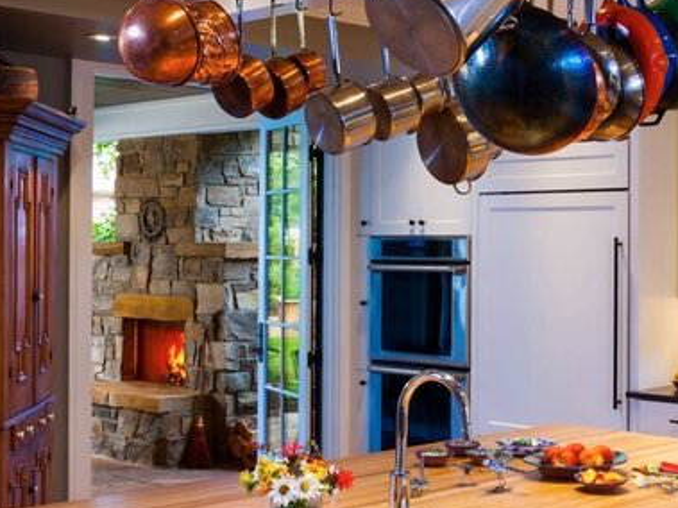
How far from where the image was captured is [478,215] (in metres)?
5.82

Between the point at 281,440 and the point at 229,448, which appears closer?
the point at 281,440

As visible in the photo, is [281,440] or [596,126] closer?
[596,126]

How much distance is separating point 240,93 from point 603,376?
2591mm

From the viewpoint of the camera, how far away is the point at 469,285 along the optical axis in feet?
19.2

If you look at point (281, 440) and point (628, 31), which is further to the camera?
point (281, 440)

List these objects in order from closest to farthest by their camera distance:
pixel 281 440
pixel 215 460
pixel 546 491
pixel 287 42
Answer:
pixel 546 491, pixel 287 42, pixel 281 440, pixel 215 460

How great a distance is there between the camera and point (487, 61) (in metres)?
2.60

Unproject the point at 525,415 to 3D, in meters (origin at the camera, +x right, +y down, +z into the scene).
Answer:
(0.85, 0.74, 5.65)

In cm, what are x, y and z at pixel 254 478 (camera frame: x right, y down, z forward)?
(-18, 50, 277)

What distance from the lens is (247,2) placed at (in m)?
4.87

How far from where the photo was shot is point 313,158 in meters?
6.51

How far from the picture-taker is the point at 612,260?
17.5ft

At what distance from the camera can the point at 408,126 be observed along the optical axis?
10.8ft

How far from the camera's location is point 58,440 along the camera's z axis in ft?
18.9

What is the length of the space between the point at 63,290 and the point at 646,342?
259 centimetres

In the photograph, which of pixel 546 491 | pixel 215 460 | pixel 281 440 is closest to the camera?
pixel 546 491

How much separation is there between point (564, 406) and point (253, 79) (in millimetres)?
2684

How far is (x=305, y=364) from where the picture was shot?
21.5ft

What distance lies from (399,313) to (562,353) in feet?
3.19

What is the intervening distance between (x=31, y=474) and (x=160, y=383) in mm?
4439

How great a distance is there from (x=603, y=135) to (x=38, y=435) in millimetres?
3149

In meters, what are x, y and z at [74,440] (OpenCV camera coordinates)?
(-1.20, 0.86, 5.78)
